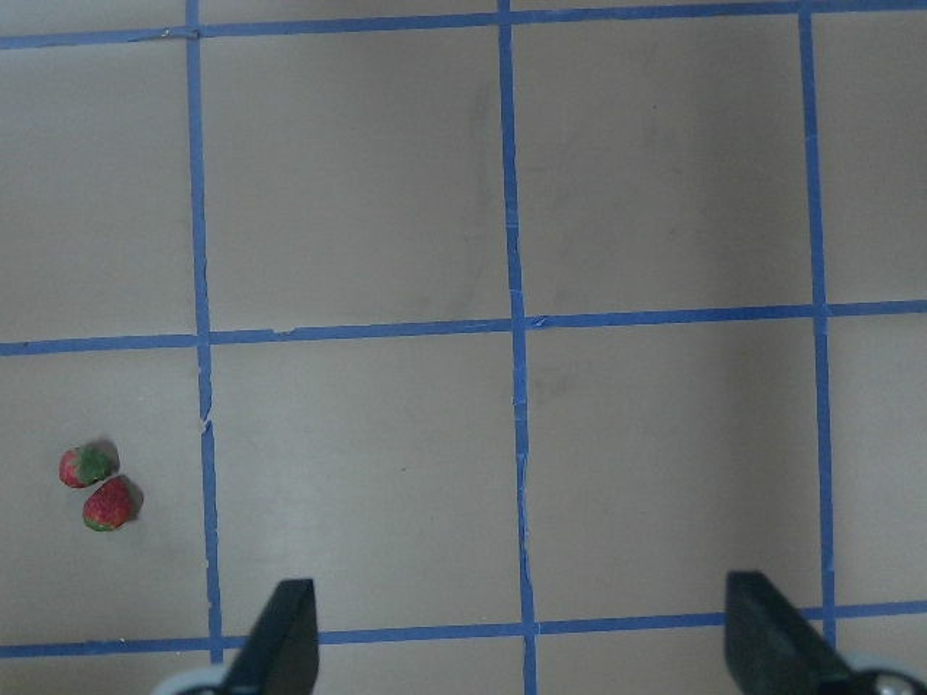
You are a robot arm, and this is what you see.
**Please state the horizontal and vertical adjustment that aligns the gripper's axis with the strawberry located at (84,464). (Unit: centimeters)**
Left by 29.6 centimeters, down by 6.1 centimeters.

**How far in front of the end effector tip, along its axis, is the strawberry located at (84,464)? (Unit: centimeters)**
32.6 centimeters.

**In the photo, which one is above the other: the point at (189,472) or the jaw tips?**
The point at (189,472).

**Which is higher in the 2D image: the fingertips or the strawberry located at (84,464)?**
The strawberry located at (84,464).

